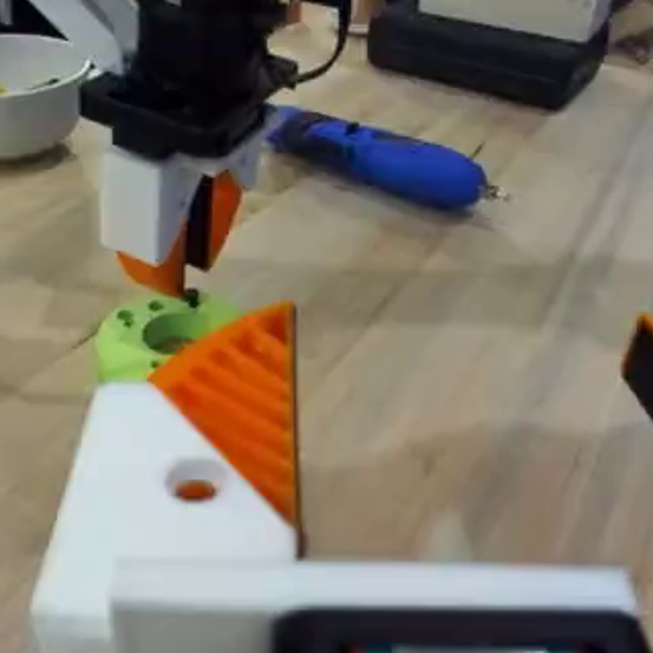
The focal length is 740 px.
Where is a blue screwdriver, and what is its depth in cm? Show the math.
Pixel: (405, 166)
Opposite edges: (379, 187), (397, 135)
Span in pixels = sqrt((397 - 379)^2 + (187 - 135)^2) = 55 px
Real span ≈ 4.3 cm
Depth = focal length * real span / span in pixels = 740 * 4.3 / 55 = 57.9 cm
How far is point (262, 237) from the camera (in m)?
0.546
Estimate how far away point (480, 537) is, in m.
0.342
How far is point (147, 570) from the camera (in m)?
0.104
